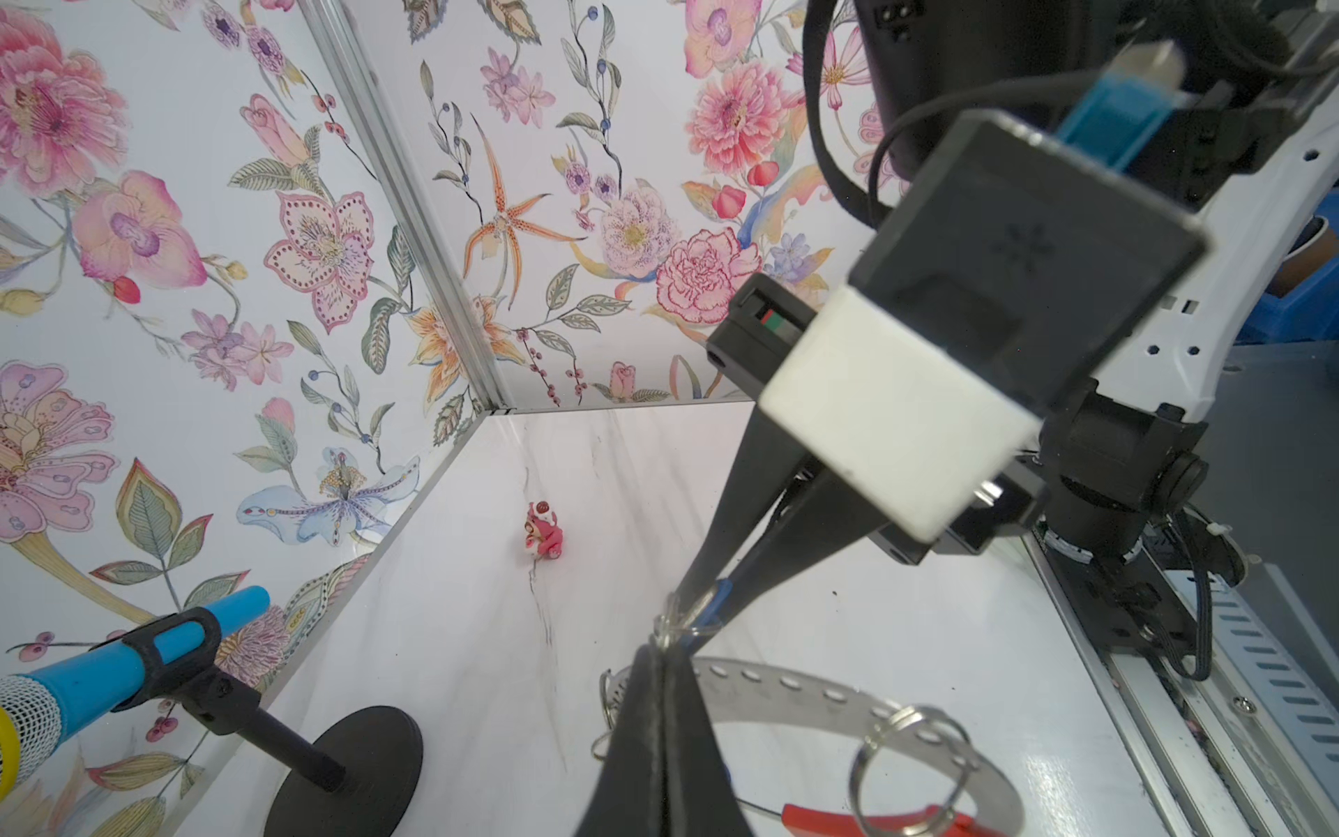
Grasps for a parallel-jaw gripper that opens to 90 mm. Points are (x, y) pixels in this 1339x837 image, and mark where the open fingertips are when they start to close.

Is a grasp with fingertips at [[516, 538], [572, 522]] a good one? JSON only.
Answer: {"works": true}

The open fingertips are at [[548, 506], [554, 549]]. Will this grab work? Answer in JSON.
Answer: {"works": true}

